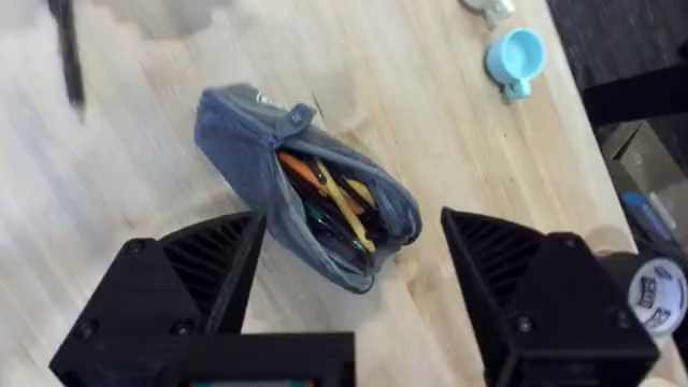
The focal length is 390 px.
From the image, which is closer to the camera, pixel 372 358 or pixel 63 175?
pixel 63 175

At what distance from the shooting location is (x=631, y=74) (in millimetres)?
1665

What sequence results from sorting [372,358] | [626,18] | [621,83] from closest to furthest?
[372,358], [621,83], [626,18]

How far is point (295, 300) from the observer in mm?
408

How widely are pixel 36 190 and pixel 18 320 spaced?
4.53 inches

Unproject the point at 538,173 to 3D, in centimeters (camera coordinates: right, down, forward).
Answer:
(23.4, -1.8, 48.6)

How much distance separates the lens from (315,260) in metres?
0.359

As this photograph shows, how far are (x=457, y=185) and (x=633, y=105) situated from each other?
1223mm

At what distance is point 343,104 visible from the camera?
16.33 inches

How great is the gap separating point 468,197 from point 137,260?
0.388 metres

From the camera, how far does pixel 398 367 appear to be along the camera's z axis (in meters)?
0.442

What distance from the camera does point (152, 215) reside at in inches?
14.51

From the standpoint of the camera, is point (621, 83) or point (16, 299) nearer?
point (16, 299)

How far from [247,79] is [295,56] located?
5.3 cm

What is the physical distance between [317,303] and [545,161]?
32.6cm

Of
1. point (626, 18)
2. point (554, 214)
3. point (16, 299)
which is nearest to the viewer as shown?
point (16, 299)

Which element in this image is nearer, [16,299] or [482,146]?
[16,299]

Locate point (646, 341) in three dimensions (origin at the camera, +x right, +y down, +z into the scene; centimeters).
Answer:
(7.9, 4.1, 10.4)

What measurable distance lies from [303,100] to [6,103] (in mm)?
255

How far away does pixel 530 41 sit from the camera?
1.431 ft

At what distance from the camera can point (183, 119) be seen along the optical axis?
0.373 m

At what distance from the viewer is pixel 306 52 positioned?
402mm

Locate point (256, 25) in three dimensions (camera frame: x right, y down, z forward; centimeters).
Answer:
(-9.1, -16.1, 38.7)
